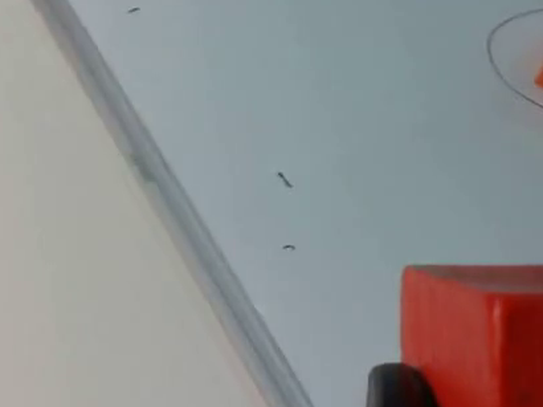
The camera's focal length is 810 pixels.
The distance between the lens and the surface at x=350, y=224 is 18 inches.
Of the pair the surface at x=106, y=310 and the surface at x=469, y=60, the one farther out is the surface at x=469, y=60.
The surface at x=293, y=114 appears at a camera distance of 19 inches.
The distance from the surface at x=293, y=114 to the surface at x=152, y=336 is 6 inches.
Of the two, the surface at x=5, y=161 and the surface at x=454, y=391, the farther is the surface at x=5, y=161.
